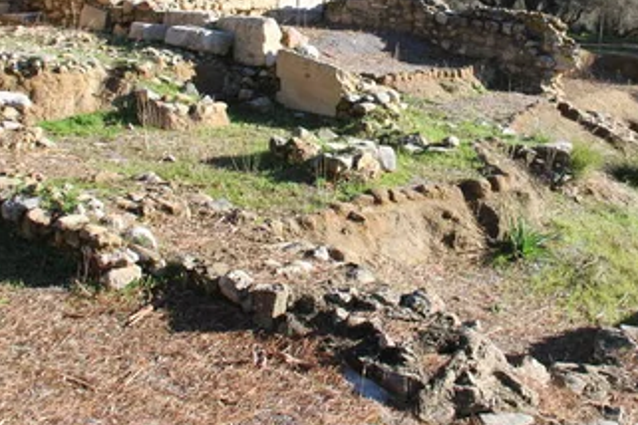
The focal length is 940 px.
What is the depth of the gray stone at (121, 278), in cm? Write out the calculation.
Endpoints: (100, 283), (143, 273)
Physical size: about 25.3 cm
Apparent size = sqrt((143 - 100)^2 + (283 - 273)^2) = 44 px
Depth = focal length * physical size / apparent size = 940 * 25.3 / 44 = 540.5 cm
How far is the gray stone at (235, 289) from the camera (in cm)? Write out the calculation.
Endpoints: (218, 279), (248, 294)
Physical size: about 19.0 cm
Apparent size = sqrt((248 - 218)^2 + (294 - 279)^2) = 34 px
Depth = focal length * physical size / apparent size = 940 * 19.0 / 34 = 525.3 cm
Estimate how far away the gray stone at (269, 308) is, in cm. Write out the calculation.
Endpoints: (269, 283), (269, 327)
Physical size: about 23.8 cm
Apparent size = 327 - 283 = 44 px
Depth = focal length * physical size / apparent size = 940 * 23.8 / 44 = 508.5 cm
